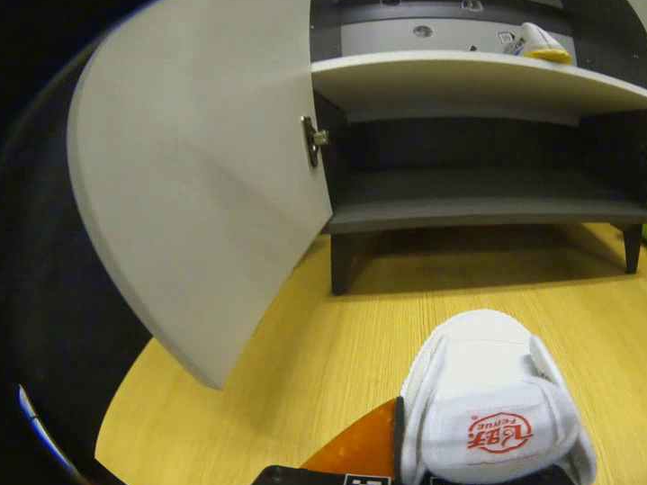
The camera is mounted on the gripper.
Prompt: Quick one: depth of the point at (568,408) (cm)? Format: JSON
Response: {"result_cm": 5.8}

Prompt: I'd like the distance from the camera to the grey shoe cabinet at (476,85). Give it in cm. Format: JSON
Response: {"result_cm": 28.4}

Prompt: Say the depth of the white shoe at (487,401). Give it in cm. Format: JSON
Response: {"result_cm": 7.8}

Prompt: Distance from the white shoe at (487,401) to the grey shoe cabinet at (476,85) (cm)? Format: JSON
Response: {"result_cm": 38.8}

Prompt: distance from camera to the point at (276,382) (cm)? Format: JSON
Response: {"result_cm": 27.5}

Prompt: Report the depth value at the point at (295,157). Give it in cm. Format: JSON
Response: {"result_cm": 25.8}

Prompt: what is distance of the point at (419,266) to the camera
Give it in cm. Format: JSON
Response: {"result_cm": 40.4}

